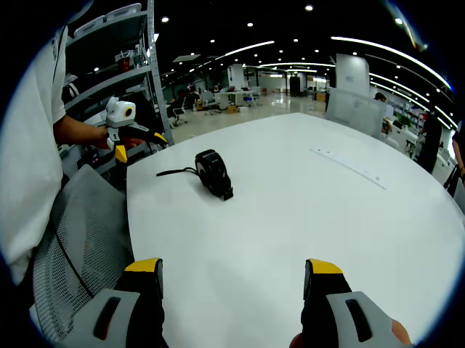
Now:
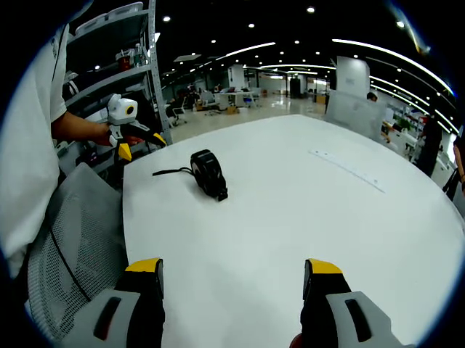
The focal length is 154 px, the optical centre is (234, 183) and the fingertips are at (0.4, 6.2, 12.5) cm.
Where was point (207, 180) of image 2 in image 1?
[212, 179]
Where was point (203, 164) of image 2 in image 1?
[208, 164]
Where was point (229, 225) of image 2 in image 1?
[235, 224]
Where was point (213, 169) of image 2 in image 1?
[219, 168]
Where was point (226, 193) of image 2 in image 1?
[231, 193]
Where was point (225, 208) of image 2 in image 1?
[229, 207]
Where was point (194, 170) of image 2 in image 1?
[199, 169]
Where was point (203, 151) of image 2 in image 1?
[208, 151]
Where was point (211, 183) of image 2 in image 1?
[216, 183]
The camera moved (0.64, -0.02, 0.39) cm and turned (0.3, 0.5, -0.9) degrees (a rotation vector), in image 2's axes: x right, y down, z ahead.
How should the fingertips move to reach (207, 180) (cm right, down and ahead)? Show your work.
Match in image 1: (212, 179)
Lens distortion: small
Without the rotation = (212, 179) rotated by (-0.3, -0.5, 0.9) degrees = (211, 179)
Shift in x = 211 − 207 = 4 px, too small to triangulate
Depth by eye ≈ 30.9 cm
Right of the camera ≈ -5.5 cm
Down from the camera ≈ -0.8 cm
Offset = (right, down, depth) − fingertips = (-5.5, -0.8, 30.9) − (0.4, 6.2, 12.5) = (-5.9, -7.0, 18.4) cm
Between the fingers? no
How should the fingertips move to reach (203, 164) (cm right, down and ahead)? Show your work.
Match in image 1: (208, 164)
Lens distortion: small
Without the rotation = (208, 164) rotated by (-0.3, -0.5, 0.9) degrees = (207, 164)
Shift in x = 207 − 203 = 4 px, too small to triangulate
Depth by eye ≈ 30.2 cm
Right of the camera ≈ -6.3 cm
Down from the camera ≈ -3.8 cm
Offset = (right, down, depth) − fingertips = (-6.3, -3.8, 30.2) − (0.4, 6.2, 12.5) = (-6.7, -10.0, 17.7) cm
Between the fingers? no
